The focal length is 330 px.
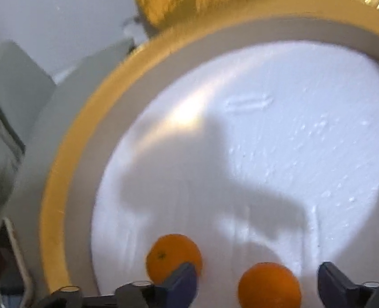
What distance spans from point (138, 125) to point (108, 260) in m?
0.162

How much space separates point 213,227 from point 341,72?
19.2 cm

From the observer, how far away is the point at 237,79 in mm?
358

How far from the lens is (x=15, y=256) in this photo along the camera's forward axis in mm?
390

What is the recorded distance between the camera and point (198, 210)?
29.1 cm

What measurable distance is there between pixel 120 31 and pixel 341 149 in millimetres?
481

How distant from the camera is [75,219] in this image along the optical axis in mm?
333

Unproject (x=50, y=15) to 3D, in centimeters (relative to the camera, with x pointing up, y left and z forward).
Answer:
(27.3, 28.2, 57.2)

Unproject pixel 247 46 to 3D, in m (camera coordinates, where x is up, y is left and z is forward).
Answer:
(0.127, -0.063, 0.373)

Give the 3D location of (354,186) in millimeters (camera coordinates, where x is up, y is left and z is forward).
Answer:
(-23, -126, 232)

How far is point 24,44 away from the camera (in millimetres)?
642

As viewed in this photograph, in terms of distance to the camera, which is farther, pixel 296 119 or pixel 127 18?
pixel 127 18

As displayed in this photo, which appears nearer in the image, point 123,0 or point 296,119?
point 296,119

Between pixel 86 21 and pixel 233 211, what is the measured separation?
490 millimetres

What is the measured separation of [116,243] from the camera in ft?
1.047

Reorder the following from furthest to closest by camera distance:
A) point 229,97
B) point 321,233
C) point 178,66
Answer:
point 178,66 → point 229,97 → point 321,233

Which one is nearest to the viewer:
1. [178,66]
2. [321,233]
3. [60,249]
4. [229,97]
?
[321,233]

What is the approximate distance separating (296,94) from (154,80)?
6.78 inches

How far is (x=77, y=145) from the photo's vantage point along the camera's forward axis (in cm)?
35.2

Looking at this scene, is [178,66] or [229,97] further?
[178,66]

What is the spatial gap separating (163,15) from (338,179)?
0.307 meters

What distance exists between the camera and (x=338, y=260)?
0.687ft

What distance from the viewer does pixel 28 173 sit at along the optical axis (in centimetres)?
48.8
